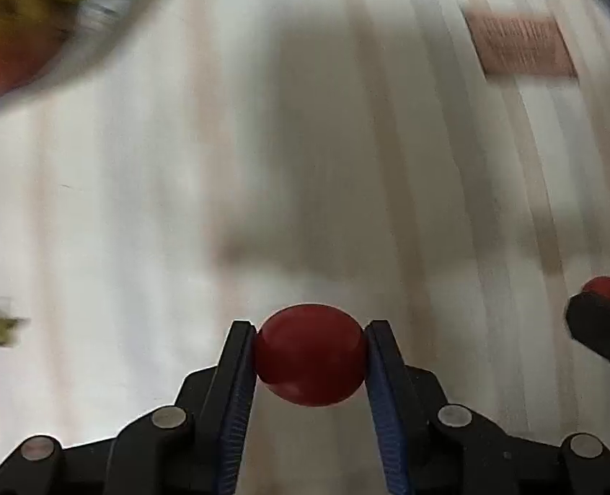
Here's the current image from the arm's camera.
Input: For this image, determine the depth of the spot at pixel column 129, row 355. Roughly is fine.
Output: 19 centimeters
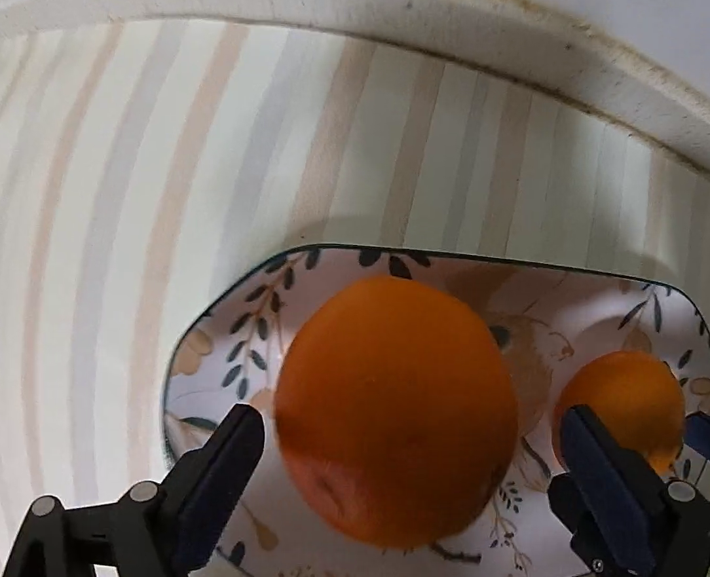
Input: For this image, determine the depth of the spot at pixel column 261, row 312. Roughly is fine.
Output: 15 centimeters
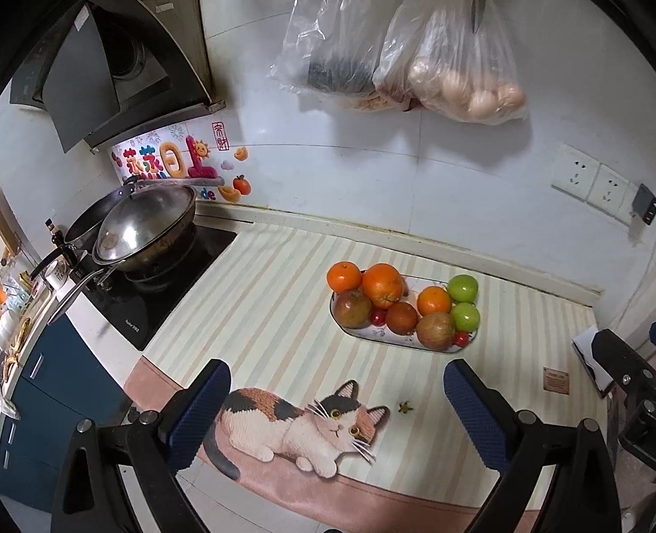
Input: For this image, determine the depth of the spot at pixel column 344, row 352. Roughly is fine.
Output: 44 centimeters
